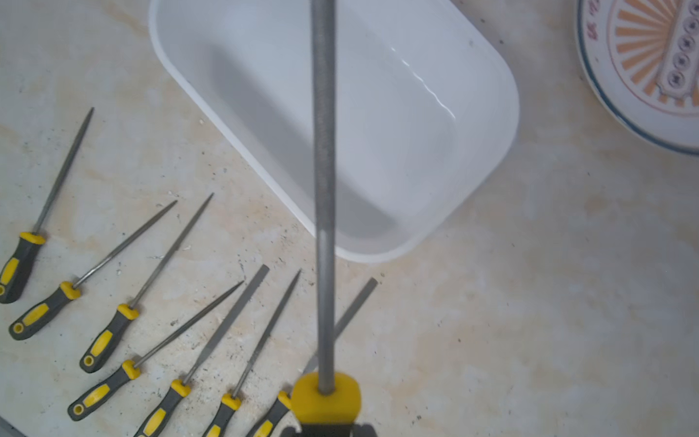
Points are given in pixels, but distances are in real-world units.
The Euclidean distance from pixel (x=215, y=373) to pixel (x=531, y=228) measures 29cm.
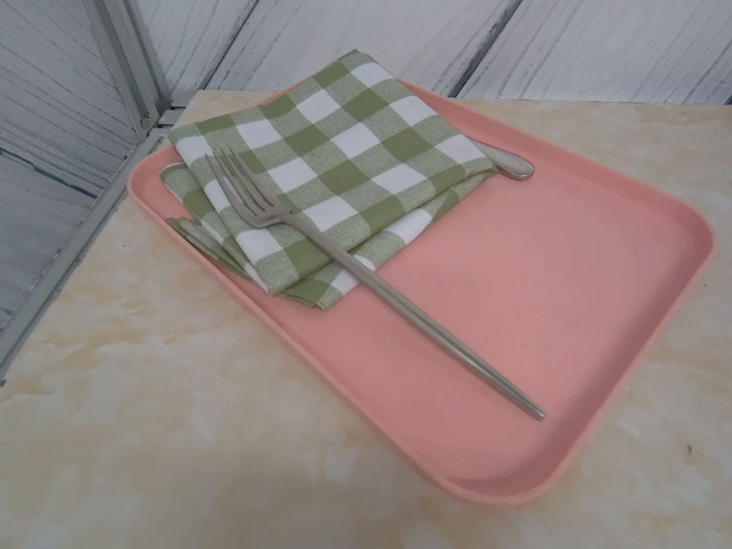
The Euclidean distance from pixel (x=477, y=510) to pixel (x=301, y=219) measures 16cm.
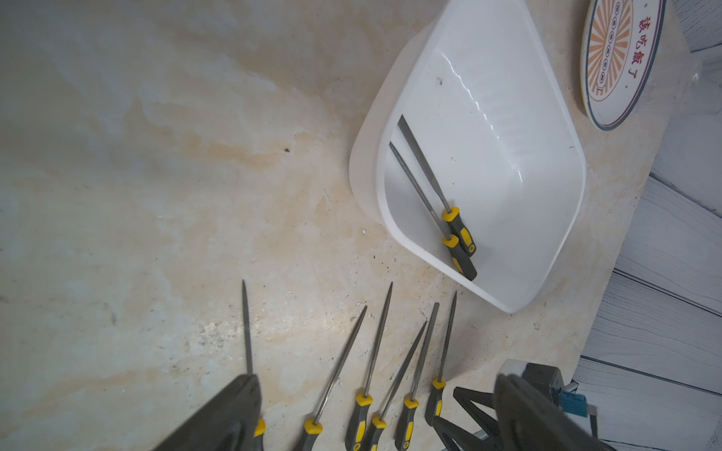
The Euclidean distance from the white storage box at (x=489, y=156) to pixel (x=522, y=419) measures 24cm.
